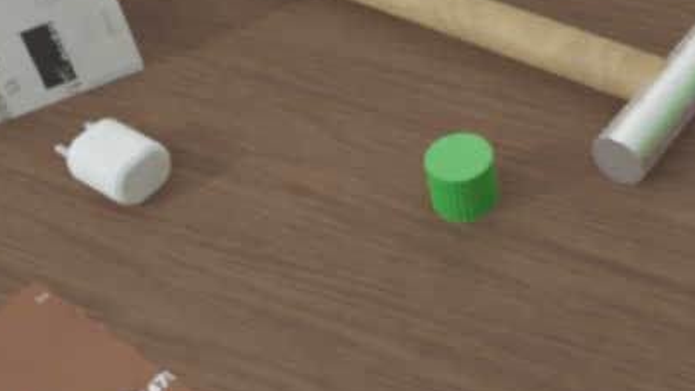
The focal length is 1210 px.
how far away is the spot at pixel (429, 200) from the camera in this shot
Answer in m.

The depth is 0.563 m.

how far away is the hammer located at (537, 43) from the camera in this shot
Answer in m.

The depth is 0.594 m.

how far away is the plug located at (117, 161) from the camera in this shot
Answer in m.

The depth is 0.584 m.

